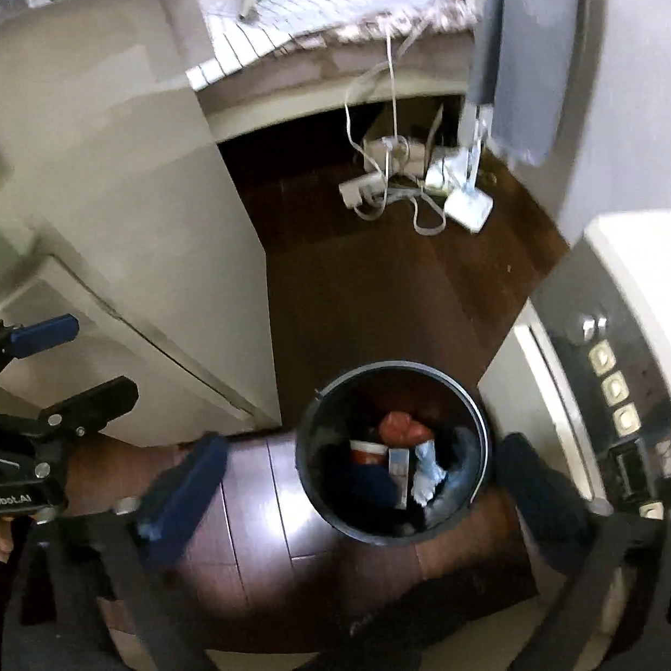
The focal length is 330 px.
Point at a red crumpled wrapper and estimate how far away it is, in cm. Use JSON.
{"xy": [401, 428], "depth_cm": 57.7}
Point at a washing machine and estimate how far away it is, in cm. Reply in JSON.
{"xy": [629, 400], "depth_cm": 23.3}
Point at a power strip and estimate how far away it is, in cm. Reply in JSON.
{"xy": [365, 188], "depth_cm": 89.1}
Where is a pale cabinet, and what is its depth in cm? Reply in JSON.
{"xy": [103, 238], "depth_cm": 21.4}
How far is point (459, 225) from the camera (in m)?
0.856
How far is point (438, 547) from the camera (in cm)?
52.6
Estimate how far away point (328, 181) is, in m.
0.989
